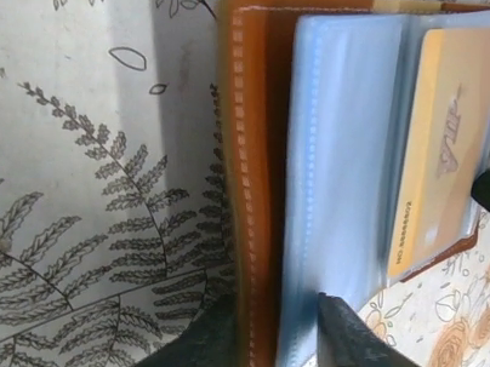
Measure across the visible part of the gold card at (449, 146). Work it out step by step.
Physical size ≈ 8.7 cm
Edge pixels: (432, 257), (468, 29)
Apparent size = √((468 − 432)² + (257 − 29)²) = 231 px
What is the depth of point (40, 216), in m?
0.107
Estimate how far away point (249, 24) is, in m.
0.102
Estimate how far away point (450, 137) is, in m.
0.182
